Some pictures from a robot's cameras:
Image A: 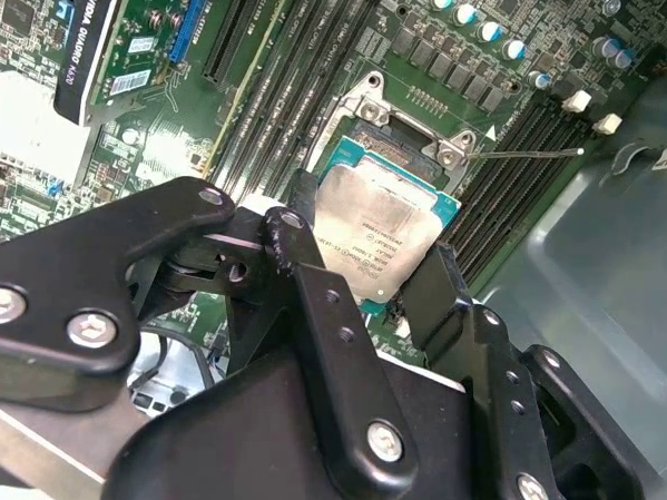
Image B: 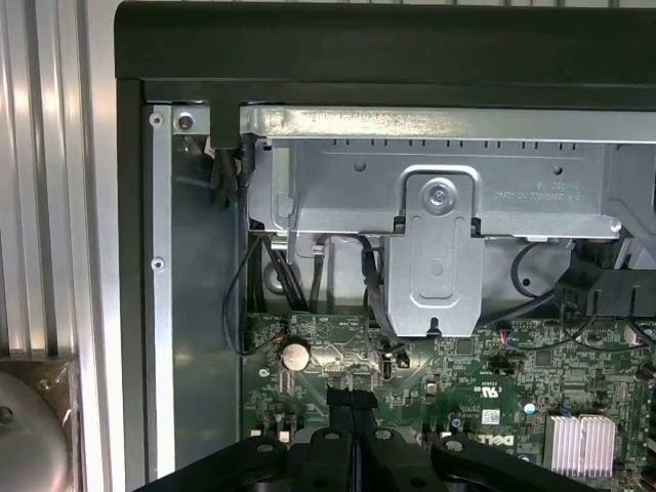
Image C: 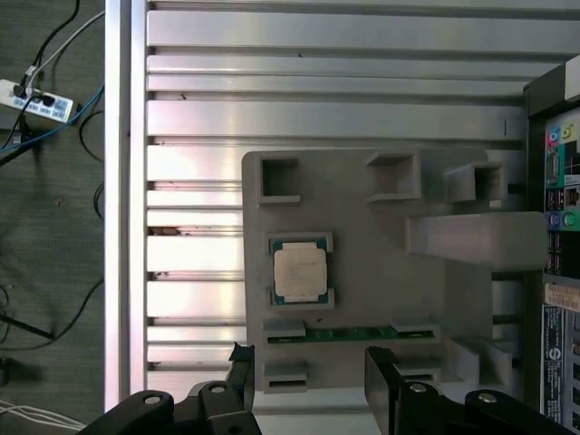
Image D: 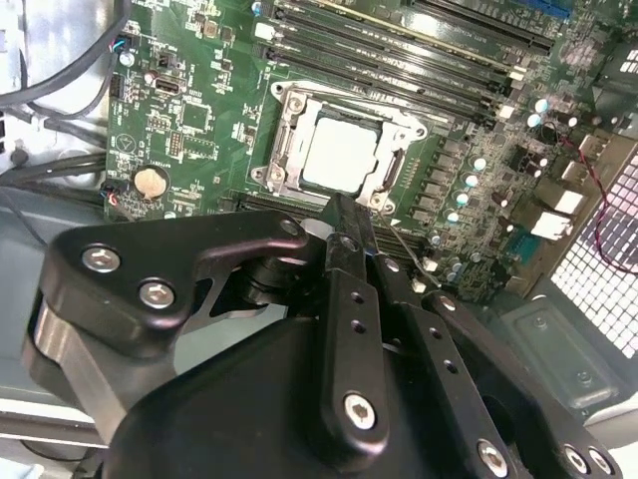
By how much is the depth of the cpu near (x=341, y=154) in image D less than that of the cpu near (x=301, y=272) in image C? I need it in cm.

4.4 cm

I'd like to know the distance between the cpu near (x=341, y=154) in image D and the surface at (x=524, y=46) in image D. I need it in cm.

12.4 cm

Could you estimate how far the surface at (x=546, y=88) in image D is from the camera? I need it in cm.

24.8 cm

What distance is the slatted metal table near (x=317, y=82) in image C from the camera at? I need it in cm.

31.9 cm

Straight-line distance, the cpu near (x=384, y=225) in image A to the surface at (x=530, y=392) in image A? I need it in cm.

6.9 cm

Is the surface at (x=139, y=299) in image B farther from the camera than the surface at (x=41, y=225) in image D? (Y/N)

N

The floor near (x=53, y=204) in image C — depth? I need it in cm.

113.0 cm

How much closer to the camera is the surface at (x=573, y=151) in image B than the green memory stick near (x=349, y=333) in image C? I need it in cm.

10.1 cm

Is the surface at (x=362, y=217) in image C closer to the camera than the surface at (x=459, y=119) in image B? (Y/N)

N

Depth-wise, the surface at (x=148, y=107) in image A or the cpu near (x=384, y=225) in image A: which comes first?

The cpu near (x=384, y=225) in image A

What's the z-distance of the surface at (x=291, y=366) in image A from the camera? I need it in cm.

7.7 cm

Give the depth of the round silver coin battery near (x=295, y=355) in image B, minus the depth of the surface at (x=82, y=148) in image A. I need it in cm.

7.7 cm

